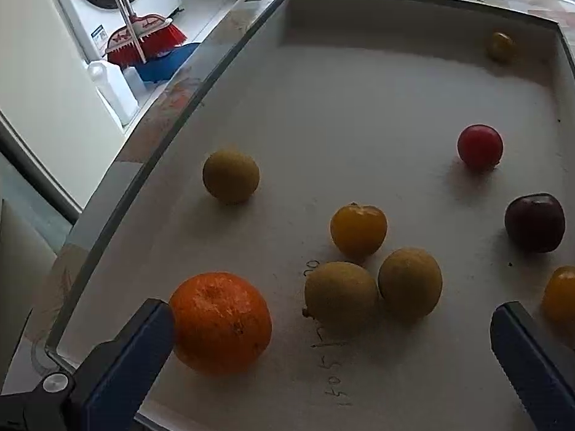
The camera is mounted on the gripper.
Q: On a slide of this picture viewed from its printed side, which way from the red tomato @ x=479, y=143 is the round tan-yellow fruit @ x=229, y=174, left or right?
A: Left
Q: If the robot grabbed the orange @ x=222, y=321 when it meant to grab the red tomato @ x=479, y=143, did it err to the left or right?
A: Left
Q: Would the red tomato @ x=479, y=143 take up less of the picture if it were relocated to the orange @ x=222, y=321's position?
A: No
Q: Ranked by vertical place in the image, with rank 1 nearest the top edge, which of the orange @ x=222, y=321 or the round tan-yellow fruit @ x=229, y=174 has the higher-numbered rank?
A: The orange
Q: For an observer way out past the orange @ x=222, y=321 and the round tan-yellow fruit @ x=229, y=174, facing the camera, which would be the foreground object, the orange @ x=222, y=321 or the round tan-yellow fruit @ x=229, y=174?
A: The round tan-yellow fruit
